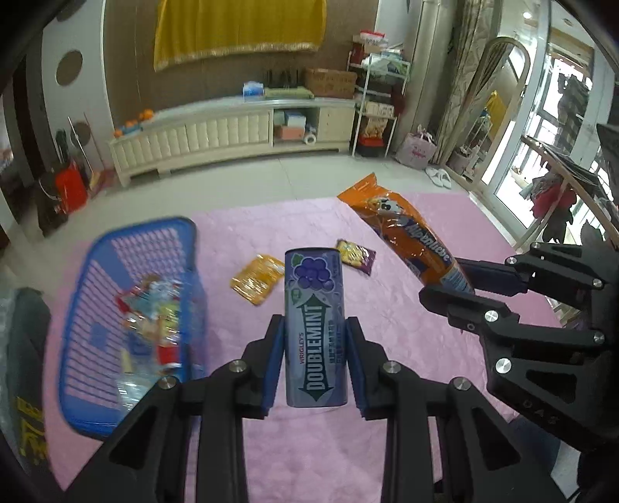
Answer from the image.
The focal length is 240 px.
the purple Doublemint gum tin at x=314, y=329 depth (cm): 11
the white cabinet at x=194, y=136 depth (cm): 116
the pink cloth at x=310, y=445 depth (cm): 21
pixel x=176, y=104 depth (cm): 120
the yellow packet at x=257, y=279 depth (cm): 35
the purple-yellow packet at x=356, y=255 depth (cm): 40
